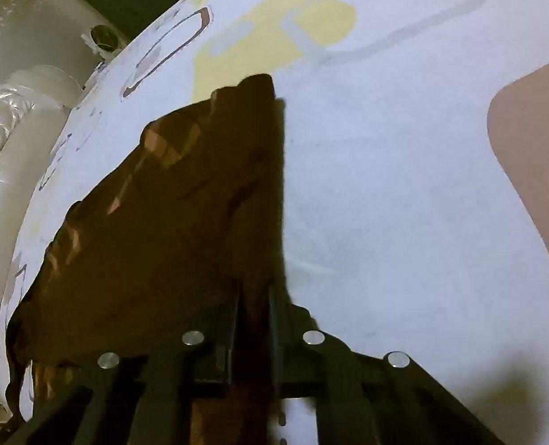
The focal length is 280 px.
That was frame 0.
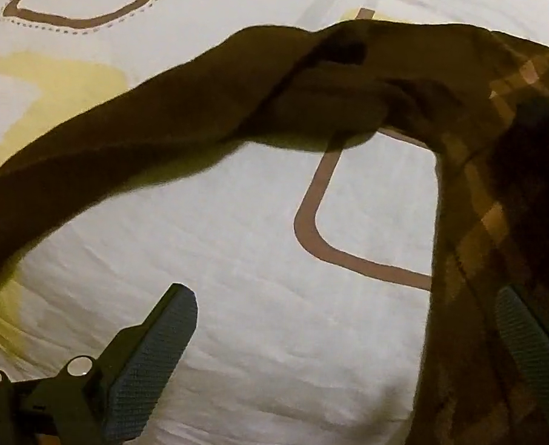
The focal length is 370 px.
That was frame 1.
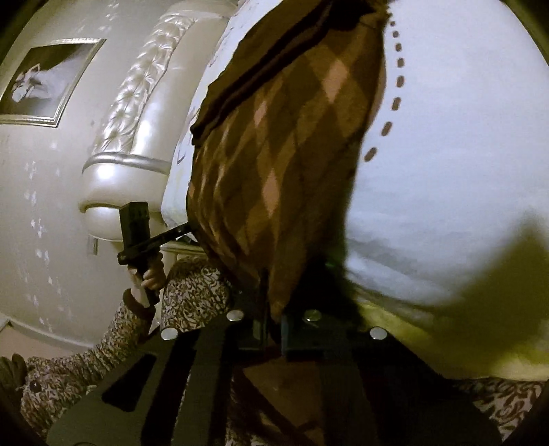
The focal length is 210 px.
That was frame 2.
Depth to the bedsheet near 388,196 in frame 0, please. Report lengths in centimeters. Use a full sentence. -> The depth of the bedsheet near 388,196 in frame 0 is 9.4 cm.
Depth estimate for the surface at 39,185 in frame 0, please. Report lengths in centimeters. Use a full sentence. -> The camera is separated from the surface at 39,185 in frame 0 by 83.1 cm.
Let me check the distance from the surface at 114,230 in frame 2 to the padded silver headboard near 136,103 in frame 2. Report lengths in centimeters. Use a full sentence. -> Measured point to point, the surface at 114,230 in frame 2 and the padded silver headboard near 136,103 in frame 2 are 76.5 cm apart.
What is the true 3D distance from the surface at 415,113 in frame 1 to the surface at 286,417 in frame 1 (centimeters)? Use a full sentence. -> Measured in 3D, the distance from the surface at 415,113 in frame 1 to the surface at 286,417 in frame 1 is 18.7 cm.
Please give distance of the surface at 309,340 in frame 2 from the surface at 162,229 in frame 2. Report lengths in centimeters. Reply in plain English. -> Straight-line distance, the surface at 309,340 in frame 2 to the surface at 162,229 in frame 2: 118.2 cm.
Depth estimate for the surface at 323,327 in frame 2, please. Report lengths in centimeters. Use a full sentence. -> Measured from the camera, the surface at 323,327 in frame 2 is 7.7 cm away.
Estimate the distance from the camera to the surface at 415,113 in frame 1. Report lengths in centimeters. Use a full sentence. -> In camera coordinates, the surface at 415,113 in frame 1 has a depth of 21.3 cm.
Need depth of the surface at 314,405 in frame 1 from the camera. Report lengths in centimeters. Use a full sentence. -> Along the camera's viewing axis, the surface at 314,405 in frame 1 is 14.2 cm out.
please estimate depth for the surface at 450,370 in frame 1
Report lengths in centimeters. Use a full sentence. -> From the look of it, the surface at 450,370 in frame 1 is 14.1 cm from the camera.
